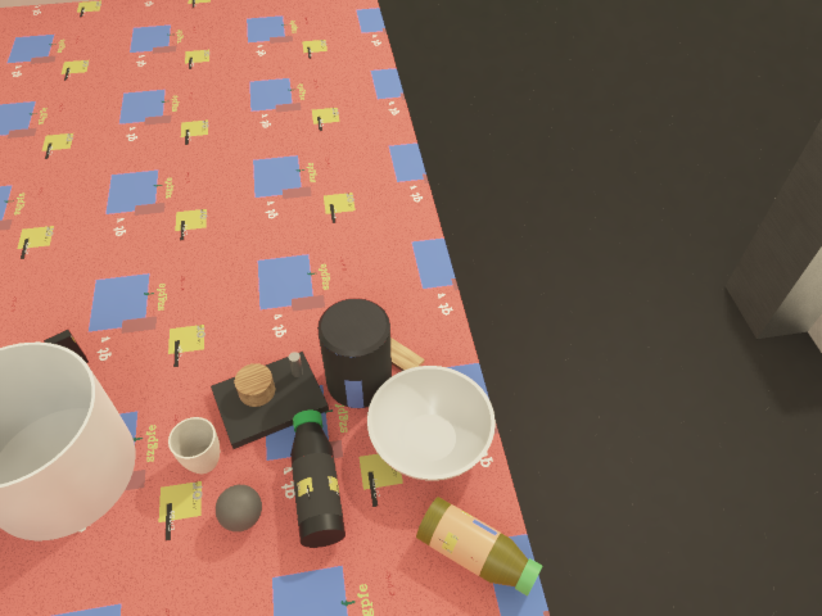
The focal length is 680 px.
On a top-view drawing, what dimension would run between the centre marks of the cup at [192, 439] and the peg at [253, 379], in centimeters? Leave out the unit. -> 9
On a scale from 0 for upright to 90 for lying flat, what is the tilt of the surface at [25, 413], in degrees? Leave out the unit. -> 2
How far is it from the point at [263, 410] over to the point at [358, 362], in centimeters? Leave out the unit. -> 14
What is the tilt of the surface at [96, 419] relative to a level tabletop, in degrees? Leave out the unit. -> 89
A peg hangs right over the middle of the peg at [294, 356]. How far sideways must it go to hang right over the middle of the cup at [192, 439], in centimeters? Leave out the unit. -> 14
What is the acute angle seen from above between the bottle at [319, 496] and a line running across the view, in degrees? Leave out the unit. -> 78
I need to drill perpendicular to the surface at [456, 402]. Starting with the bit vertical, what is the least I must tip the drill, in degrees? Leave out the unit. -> 43
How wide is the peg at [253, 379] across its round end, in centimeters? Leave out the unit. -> 4
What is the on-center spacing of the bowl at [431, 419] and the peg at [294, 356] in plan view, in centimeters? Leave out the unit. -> 17
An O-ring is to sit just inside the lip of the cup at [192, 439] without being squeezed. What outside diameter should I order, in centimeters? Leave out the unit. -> 4
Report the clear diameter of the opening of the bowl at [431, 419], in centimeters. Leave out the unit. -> 12
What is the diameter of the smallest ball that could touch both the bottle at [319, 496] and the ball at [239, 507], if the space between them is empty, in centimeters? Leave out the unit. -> 3
